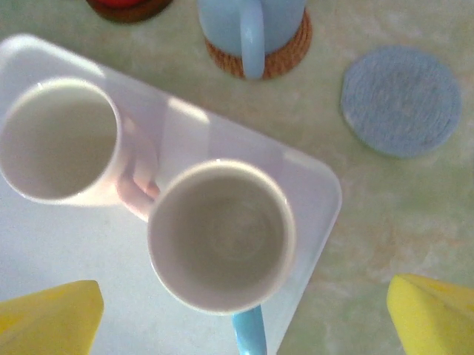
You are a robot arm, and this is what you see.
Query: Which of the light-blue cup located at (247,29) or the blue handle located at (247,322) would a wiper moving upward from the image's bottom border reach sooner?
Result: the blue handle
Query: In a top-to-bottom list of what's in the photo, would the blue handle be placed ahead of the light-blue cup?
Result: no
